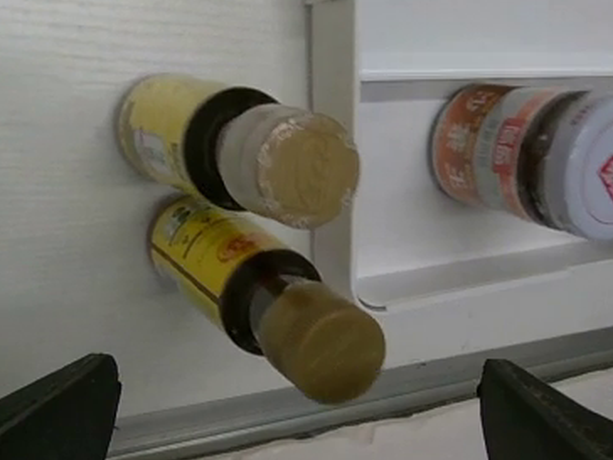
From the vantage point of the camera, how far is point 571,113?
269 millimetres

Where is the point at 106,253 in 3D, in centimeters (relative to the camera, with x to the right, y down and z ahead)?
(-8.8, 1.1, 29.4)

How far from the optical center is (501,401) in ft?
0.417

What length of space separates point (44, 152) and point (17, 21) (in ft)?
0.164

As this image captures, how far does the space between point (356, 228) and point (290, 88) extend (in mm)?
73

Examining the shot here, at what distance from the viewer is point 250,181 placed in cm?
16.2

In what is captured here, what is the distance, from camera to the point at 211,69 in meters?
0.298

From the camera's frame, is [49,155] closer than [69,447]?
No

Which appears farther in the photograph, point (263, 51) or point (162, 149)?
point (263, 51)

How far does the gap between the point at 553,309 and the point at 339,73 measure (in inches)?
8.90

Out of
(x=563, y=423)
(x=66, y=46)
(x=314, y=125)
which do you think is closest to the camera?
(x=563, y=423)

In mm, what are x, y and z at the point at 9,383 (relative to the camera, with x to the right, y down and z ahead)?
(-131, 67, 287)

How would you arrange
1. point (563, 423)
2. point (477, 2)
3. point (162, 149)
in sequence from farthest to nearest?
point (477, 2) > point (162, 149) > point (563, 423)

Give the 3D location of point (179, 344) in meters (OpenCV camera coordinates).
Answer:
(-0.061, 0.055, 0.316)

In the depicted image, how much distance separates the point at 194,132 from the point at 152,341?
0.479 ft

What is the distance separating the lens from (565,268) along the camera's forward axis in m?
0.360

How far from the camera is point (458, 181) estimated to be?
328mm

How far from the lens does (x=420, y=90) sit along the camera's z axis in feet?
1.102

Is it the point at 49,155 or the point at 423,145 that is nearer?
the point at 49,155

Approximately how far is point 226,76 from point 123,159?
0.058m

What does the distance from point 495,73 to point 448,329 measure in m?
0.145

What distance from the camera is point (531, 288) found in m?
0.406

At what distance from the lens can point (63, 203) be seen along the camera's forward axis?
0.927 ft
